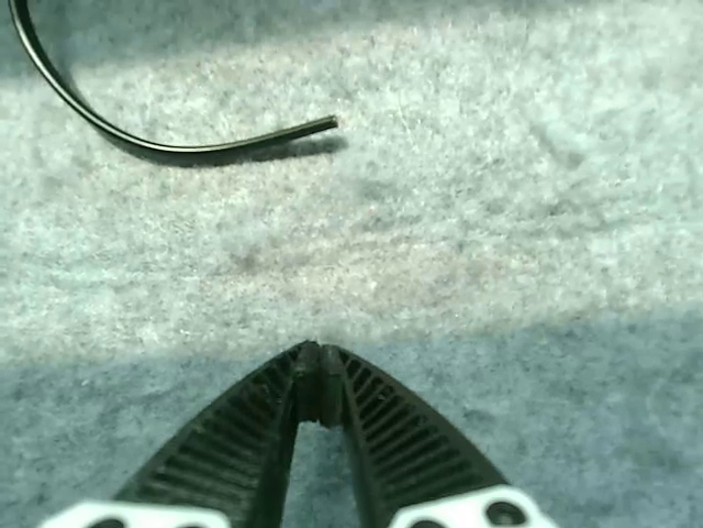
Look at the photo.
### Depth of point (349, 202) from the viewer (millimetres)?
144 mm from the camera.

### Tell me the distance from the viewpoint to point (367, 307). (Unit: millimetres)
Roughly 139 mm.

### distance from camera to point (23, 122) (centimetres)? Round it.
Its depth is about 16 cm.

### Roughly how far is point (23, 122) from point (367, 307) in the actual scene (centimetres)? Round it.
About 13 cm, straight-line.

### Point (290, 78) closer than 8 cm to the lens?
no

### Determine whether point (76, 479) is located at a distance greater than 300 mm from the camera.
no

